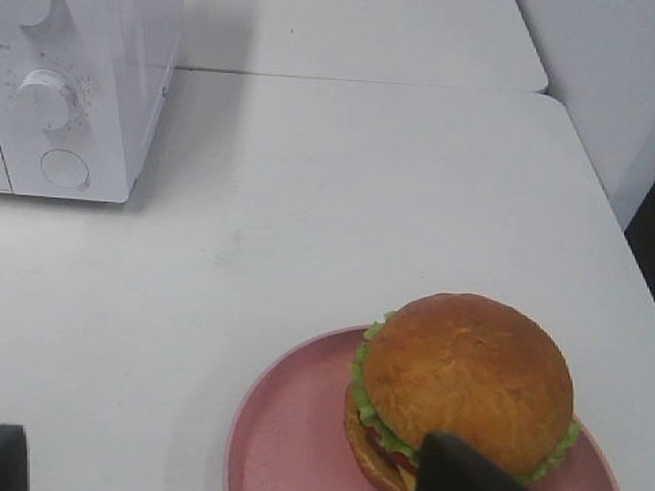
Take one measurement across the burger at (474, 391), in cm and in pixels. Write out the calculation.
True size ≈ 11.7 cm
Edge pixels: (346, 422), (567, 369)
Apparent size = sqrt((567 - 346)^2 + (422 - 369)^2) = 227 px
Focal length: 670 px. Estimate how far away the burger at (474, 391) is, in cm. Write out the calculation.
Distance = focal length * true size / apparent size = 670 * 11.7 / 227 = 34.5 cm
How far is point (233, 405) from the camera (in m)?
0.424
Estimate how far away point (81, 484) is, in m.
0.386
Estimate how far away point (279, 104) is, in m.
0.663
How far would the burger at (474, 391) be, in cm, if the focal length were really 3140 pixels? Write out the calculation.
Distance = focal length * true size / apparent size = 3140 * 11.7 / 227 = 161.8 cm
